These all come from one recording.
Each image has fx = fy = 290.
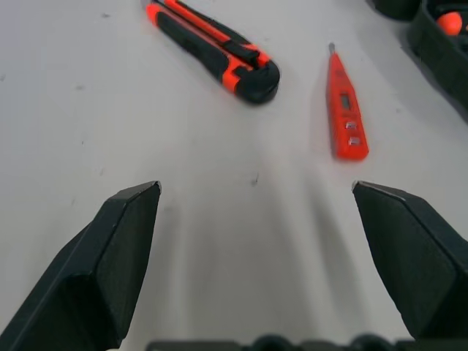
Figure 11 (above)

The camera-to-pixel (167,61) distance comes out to 18.9 cm.
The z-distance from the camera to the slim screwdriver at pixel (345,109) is 16.6 cm.
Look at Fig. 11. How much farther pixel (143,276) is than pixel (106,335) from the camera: 2.1 cm.
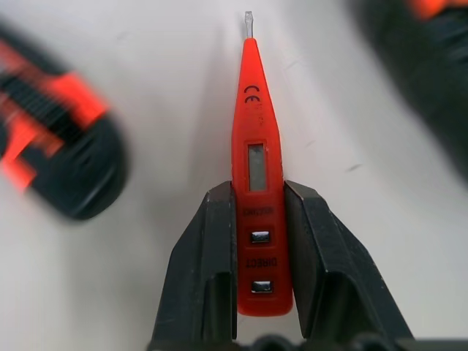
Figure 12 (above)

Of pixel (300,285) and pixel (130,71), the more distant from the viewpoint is pixel (130,71).
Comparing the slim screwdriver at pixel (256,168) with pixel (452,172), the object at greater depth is pixel (452,172).
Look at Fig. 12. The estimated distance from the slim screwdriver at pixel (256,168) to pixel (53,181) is 7.0 cm.
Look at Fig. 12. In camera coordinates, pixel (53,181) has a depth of 9.8 cm.
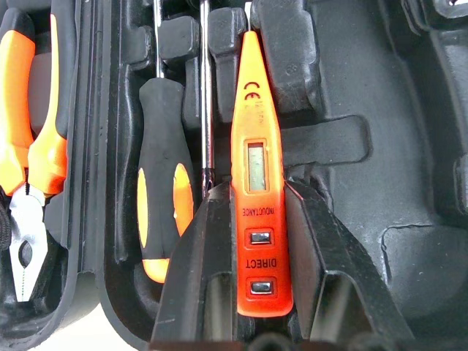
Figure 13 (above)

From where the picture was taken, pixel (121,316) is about 9.5 cm away.
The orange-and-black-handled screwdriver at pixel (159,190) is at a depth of 10.0 cm.
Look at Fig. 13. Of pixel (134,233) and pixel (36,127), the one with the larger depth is pixel (36,127).
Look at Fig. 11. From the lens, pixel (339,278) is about 12.5 cm away.
